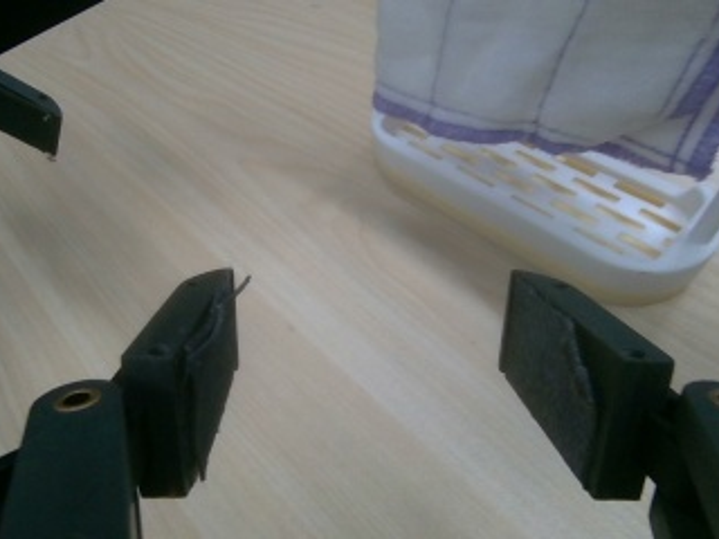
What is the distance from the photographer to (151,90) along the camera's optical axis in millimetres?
340

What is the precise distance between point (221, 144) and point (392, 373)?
0.183 meters

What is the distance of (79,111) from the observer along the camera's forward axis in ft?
1.104

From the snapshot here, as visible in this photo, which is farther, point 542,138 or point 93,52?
point 93,52

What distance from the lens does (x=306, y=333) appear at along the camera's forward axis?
21.8cm

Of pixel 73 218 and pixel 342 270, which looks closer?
pixel 342 270

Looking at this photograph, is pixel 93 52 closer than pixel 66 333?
No

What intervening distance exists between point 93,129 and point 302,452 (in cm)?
26.8

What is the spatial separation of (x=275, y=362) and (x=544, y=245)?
0.125 meters

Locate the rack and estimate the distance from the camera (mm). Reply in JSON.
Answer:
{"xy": [544, 221], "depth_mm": 209}

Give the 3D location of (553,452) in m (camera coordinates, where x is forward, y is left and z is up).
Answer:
(0.181, -0.070, -0.066)

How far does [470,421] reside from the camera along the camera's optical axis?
0.621ft

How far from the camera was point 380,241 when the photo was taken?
0.243 metres

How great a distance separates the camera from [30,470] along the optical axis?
5.0 centimetres

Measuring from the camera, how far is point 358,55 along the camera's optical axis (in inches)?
13.25

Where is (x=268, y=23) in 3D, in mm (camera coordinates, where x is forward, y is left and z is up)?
(375, 71, 192)

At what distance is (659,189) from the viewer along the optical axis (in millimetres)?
226

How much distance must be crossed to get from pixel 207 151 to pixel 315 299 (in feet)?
0.435
